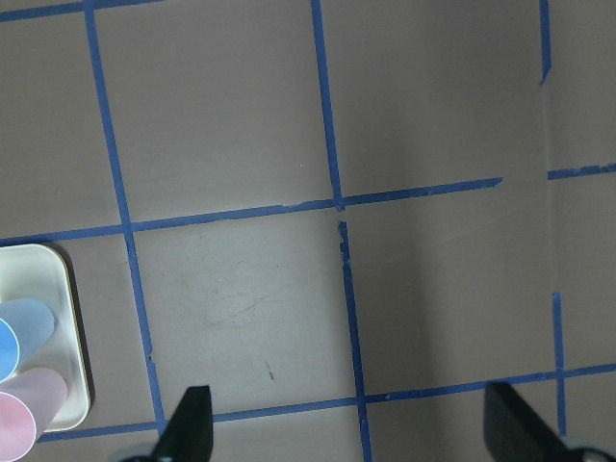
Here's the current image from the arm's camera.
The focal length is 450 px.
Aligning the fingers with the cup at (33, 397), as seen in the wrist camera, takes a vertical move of 14.9 cm down.
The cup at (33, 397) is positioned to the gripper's left.
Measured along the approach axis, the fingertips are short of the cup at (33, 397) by 28.8 cm.
